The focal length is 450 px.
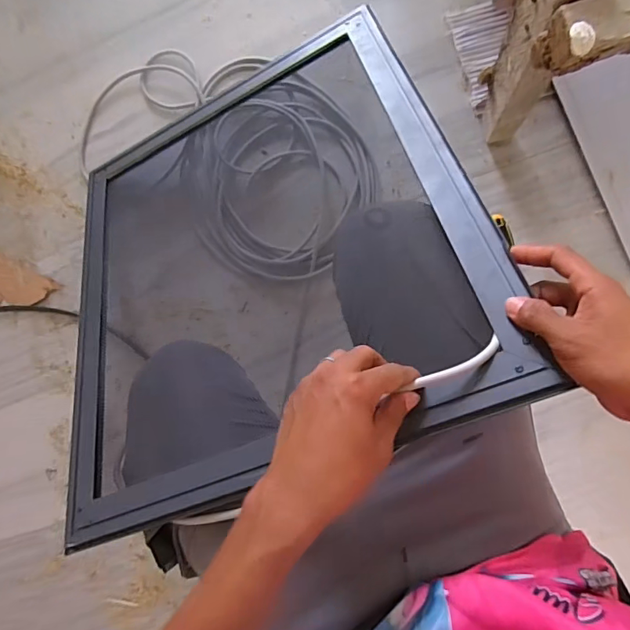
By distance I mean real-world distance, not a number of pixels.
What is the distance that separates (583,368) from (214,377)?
35.6 cm

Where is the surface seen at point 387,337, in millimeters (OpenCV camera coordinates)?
(70, 21, 437)

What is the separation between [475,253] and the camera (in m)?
0.392

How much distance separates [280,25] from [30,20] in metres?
0.451

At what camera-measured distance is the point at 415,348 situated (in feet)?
1.389

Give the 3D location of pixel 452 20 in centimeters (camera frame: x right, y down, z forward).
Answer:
(22.8, -49.0, 75.8)

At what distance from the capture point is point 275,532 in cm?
27.4

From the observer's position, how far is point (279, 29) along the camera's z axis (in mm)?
770

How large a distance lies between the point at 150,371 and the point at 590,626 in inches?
17.43

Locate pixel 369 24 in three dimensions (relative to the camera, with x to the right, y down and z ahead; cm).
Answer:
(7.1, -38.1, 59.7)

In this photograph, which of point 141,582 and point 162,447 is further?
point 141,582

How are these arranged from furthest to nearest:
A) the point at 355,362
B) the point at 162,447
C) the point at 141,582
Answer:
the point at 141,582
the point at 162,447
the point at 355,362

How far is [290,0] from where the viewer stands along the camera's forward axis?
77.2 cm

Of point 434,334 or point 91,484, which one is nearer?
point 434,334

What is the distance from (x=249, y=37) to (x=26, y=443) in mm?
780

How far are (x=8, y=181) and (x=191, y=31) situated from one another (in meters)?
0.412

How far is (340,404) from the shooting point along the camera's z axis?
292 millimetres

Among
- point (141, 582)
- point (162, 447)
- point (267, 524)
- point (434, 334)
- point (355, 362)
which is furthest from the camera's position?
point (141, 582)

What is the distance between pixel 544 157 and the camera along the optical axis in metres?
0.738

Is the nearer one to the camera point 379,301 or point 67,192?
point 379,301

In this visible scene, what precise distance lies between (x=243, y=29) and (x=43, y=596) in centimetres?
100.2

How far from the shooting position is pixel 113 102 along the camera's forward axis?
0.790 meters

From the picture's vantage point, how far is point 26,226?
2.578ft
